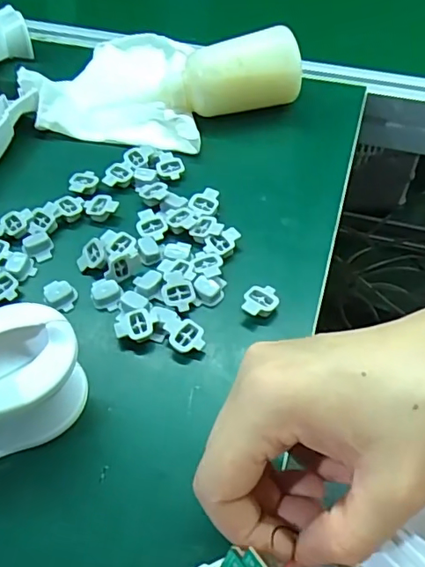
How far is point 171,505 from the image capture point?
0.906 ft

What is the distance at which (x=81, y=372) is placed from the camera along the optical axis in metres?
0.326

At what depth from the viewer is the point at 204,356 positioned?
333mm

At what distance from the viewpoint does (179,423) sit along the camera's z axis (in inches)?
12.15

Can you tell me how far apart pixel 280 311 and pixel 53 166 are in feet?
0.784

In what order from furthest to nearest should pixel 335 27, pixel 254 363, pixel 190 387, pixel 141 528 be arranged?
1. pixel 335 27
2. pixel 190 387
3. pixel 141 528
4. pixel 254 363

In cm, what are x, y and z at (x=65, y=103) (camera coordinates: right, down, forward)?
(-12.9, -15.7, 47.2)

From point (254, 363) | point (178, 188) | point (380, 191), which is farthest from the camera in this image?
point (380, 191)

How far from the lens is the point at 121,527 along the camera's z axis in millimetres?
271

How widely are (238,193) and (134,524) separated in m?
0.253

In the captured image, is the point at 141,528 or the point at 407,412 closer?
the point at 407,412

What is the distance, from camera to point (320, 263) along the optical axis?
38.8cm

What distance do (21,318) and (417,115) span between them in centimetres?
43.3

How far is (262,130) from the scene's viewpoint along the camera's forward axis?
18.73 inches

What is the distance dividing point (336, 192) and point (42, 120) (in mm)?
256

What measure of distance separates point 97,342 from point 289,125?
0.875ft

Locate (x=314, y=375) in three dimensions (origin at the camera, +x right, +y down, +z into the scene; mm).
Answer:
(38, 35, 201)

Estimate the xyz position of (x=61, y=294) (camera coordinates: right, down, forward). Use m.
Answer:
(-0.102, 0.007, 0.358)

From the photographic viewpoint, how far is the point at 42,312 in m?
0.297

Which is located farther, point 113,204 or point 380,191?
point 380,191

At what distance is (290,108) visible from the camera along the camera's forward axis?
0.490 metres

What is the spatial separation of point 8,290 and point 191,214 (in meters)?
0.140
